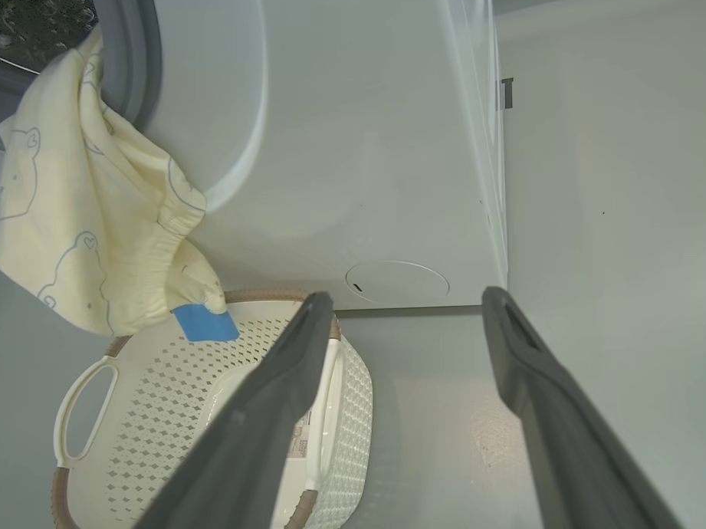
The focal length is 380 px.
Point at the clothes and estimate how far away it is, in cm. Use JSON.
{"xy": [87, 229], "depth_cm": 24.1}
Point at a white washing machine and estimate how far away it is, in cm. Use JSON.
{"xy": [363, 169], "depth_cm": 24.8}
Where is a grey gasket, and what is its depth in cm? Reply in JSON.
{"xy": [136, 45], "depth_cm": 21.4}
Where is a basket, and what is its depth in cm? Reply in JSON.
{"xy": [147, 438], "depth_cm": 42.1}
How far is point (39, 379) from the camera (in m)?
0.592
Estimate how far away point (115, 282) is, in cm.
26.1
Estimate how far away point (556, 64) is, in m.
0.617
